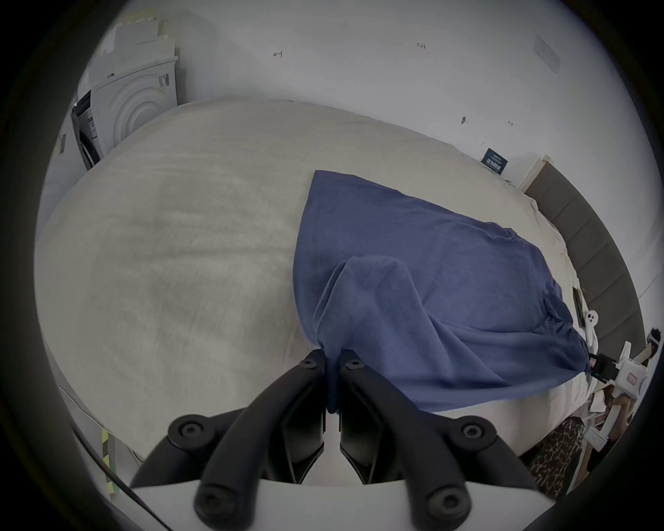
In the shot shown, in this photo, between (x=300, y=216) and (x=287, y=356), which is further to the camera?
(x=300, y=216)

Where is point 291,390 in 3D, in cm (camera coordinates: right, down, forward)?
(-1.6, 5.0, 6.7)

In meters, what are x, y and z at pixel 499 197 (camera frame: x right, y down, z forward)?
(0.605, -0.248, 0.510)

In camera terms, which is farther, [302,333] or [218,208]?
[218,208]

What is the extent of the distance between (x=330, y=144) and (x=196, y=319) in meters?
0.426

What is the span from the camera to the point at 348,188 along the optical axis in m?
0.286

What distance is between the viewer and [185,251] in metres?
0.186

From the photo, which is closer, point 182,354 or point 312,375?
point 312,375

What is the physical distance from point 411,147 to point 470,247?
0.440 m

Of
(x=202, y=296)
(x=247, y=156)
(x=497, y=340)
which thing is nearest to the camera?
(x=202, y=296)

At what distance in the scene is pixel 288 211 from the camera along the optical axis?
0.811 ft

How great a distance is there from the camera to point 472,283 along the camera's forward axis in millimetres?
238

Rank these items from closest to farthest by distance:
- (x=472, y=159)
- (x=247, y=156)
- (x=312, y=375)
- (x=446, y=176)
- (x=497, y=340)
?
(x=312, y=375) → (x=497, y=340) → (x=247, y=156) → (x=446, y=176) → (x=472, y=159)

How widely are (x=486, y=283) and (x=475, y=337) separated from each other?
0.106 m

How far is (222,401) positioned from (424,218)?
0.343m

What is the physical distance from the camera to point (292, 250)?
21.5cm

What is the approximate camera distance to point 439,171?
17.87 inches

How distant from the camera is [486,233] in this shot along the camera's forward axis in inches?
11.71

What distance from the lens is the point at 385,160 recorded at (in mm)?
396

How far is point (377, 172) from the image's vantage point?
35.2cm

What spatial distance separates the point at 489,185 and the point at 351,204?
0.687 meters

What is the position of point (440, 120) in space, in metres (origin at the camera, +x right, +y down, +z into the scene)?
(0.547, -0.744, 0.717)

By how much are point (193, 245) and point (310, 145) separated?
31.8cm
